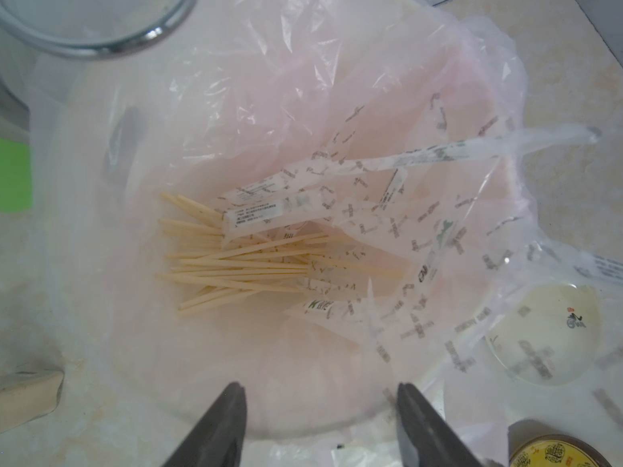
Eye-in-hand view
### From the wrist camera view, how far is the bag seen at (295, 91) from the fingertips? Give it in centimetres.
16.1 cm

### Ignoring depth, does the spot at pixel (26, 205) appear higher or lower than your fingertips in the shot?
higher

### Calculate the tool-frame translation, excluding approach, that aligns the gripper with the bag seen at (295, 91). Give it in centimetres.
left: 1.2 cm, then up: 9.1 cm

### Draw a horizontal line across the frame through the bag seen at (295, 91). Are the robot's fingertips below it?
yes

